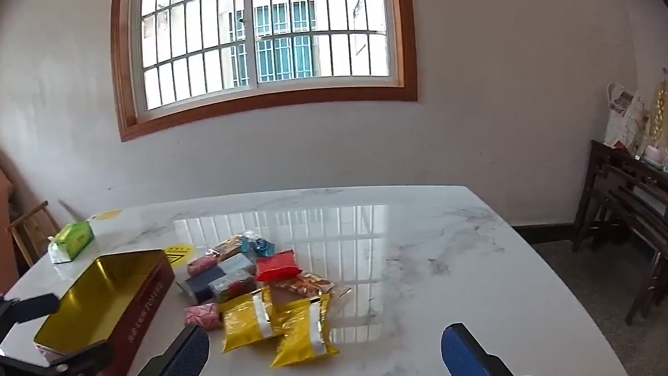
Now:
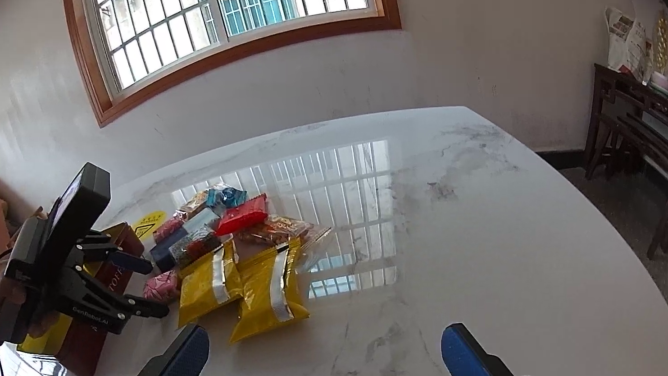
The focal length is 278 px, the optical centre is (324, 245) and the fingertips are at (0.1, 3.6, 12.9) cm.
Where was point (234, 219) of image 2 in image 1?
[273, 270]
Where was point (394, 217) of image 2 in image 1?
[401, 285]
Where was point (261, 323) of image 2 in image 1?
[300, 355]
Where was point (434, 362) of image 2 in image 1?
out of view
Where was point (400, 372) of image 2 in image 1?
out of view
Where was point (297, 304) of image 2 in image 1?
[330, 344]
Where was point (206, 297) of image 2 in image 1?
[252, 331]
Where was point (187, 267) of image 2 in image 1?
[226, 302]
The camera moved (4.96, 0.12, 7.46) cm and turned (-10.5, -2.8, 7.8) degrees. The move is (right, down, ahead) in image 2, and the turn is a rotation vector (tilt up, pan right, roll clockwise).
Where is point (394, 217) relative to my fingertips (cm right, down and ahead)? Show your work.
In image 1: (401, 285)
Lens distortion: small
Without the rotation = (401, 285) rotated by (10.5, 2.8, -7.8) degrees = (417, 222)
Disparity in x = 417 − 394 = 23 px
Pixels from centre = 417 − 324 = 93 px
Depth = (focal length × move right − pixels from centre × move ahead) / disparity = (278 × 4.96 − 93 × 7.46) / 23 = (1378.88 − 693.78) / 23 = 685.1 / 23 = 29.8 cm
Right of the camera ≈ 7.8 cm
Down from the camera ≈ -3.1 cm
Offset = (right, down, depth) − fingertips = (7.8, -3.1, 29.8) − (0.1, 3.6, 12.9) = (7.7, -6.7, 16.9) cm
Between the fingers? no
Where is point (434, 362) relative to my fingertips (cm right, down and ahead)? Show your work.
In image 1: out of view, so can't triangulate
Depth ≈ 17.1 cm
Right of the camera ≈ 7.7 cm
Down from the camera ≈ 8.2 cm
Offset = (right, down, depth) − fingertips = (7.7, 8.2, 17.1) − (0.1, 3.6, 12.9) = (7.6, 4.6, 4.2) cm
Between the fingers? no
